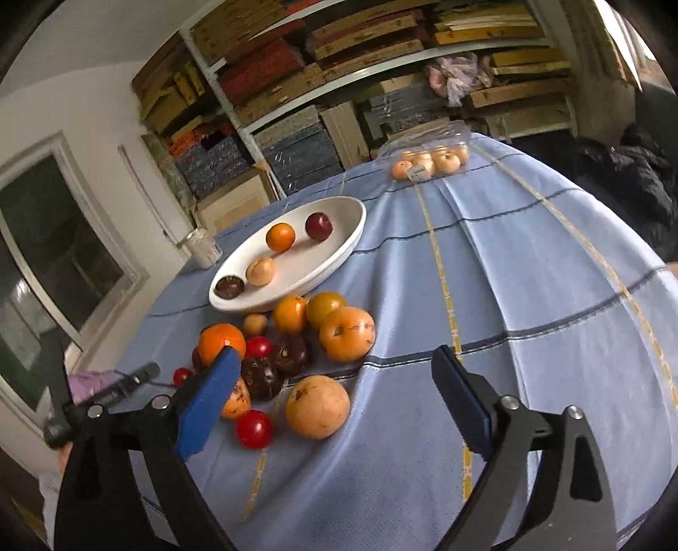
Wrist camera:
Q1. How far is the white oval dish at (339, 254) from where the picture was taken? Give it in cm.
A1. Depth: 26.9 cm.

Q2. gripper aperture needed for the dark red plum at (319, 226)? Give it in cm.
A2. About 3.8 cm across.

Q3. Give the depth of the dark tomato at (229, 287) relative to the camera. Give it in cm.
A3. 34.7 cm or so.

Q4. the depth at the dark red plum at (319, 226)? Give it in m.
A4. The dark red plum at (319, 226) sits about 0.357 m away.

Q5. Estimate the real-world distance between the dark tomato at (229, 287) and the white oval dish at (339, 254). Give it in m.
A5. Best guess: 0.176 m.

